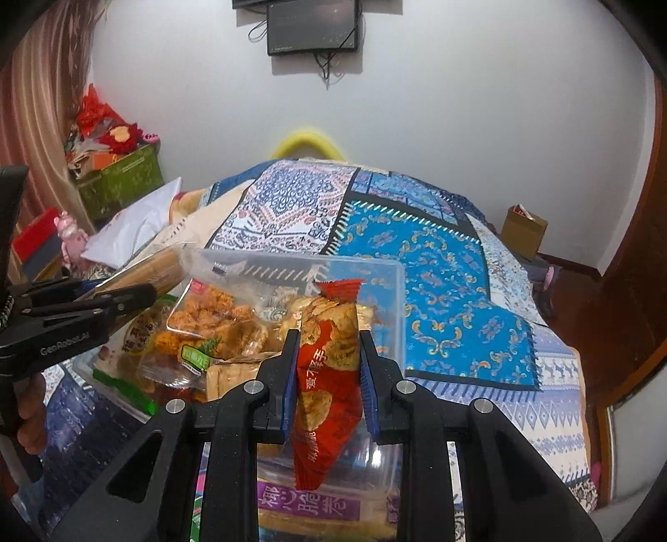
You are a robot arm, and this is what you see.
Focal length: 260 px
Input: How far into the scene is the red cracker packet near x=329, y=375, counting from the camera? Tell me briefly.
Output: The range from the camera to the red cracker packet near x=329, y=375 is 9.8cm.
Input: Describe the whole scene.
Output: A black gripper holds a snack packet above a clear plastic container filled with other packaged items. The container rests on a patterned, patchwork-style cloth, and another black gripper device with a hand near it is at the left. Behind are a pale wall, a curtain and a few boxes and other belongings.
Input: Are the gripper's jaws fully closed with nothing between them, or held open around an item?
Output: The jaws are held partly open around a snack packet.
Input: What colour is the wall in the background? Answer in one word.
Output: White
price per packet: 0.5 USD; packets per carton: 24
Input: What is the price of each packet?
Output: Each packet costs 0.5 USD.
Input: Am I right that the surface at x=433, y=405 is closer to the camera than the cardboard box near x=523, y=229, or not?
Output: yes
